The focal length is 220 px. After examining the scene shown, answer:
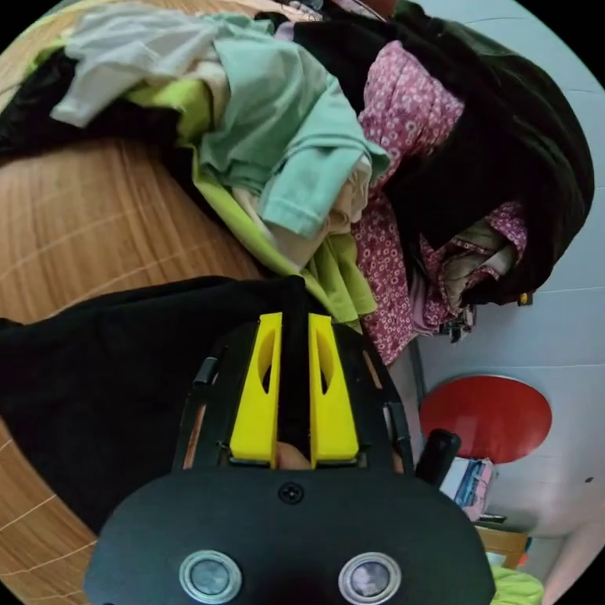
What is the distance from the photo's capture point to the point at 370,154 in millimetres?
200

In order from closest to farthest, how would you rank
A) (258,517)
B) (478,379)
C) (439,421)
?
(258,517), (478,379), (439,421)

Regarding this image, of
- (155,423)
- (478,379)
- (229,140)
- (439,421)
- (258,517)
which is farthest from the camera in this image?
(439,421)

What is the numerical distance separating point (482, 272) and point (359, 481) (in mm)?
439

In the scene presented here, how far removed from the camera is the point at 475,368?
134.1cm

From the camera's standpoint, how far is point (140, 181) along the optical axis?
0.541 feet

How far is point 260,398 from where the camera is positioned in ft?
0.24

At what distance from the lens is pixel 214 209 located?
19.7 centimetres

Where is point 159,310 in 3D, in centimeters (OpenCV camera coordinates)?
(-11.7, 0.5, 15.8)

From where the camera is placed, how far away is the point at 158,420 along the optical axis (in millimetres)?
143

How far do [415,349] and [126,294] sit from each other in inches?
76.20

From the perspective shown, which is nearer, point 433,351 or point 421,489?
point 421,489

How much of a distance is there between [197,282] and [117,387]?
11.4 cm

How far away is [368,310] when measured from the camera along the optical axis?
0.28 metres

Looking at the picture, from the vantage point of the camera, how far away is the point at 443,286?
1.280 feet

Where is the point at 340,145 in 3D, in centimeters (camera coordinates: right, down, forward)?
(3.9, -15.4, 18.6)

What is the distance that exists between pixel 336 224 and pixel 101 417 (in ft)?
0.98

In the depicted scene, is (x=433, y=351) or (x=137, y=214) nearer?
(x=137, y=214)

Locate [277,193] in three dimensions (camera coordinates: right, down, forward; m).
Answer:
(-0.023, -0.106, 0.200)

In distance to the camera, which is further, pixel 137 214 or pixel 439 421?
pixel 439 421

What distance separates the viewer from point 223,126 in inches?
6.77

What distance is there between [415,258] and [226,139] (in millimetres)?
389

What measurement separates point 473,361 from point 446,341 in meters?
0.27
